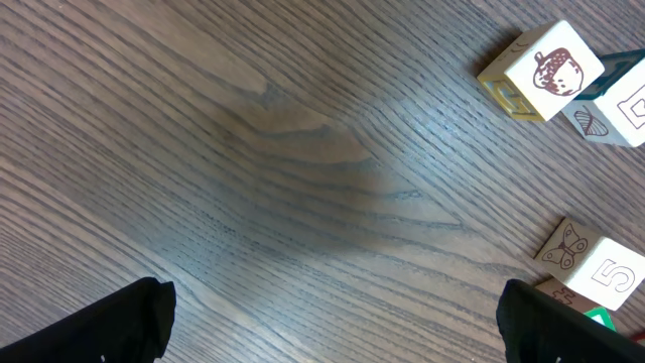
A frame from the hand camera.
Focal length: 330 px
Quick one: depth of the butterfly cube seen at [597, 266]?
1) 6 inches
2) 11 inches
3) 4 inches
1

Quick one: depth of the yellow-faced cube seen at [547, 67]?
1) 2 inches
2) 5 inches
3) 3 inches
2

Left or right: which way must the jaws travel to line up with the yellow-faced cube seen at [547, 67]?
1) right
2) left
1

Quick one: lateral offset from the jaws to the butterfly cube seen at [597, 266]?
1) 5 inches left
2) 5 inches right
2

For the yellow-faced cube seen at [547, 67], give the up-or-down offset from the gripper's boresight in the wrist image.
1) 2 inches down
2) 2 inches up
2

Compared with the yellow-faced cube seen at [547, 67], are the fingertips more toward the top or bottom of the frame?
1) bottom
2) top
1

